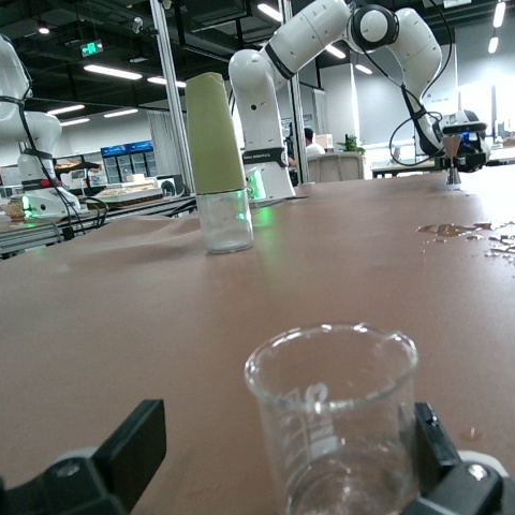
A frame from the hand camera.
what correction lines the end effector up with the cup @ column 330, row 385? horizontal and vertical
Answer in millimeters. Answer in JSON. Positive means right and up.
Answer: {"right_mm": 16, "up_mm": 4}
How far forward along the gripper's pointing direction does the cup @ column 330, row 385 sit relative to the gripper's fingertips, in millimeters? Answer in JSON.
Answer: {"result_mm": 15}
